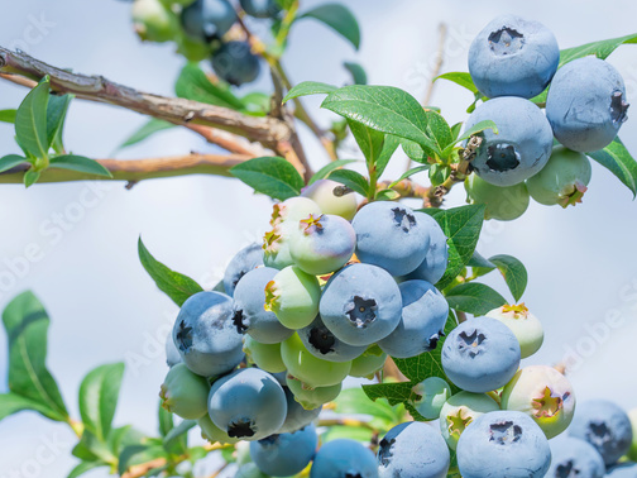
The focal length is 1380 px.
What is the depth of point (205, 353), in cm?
23.8
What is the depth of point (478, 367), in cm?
22.3
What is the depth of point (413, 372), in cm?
23.8
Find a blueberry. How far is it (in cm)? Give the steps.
Pixel: (503, 454)
Opposite edges: (456, 445), (550, 464)
Apparent span = √((550 - 456)² + (464 - 445)²) = 96 px
Physical span ≈ 1.5 cm
Distance from the camera = focal length × physical span / apparent span = 1380 × 1.5 / 96 = 21.6 cm
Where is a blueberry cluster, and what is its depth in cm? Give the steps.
Pixel: (537, 119)
Opposite edges: (520, 215), (540, 25)
Apparent span = √((540 - 520)² + (215 - 25)²) = 191 px
Physical span ≈ 3.2 cm
Distance from the camera = focal length × physical span / apparent span = 1380 × 3.2 / 191 = 23.1 cm
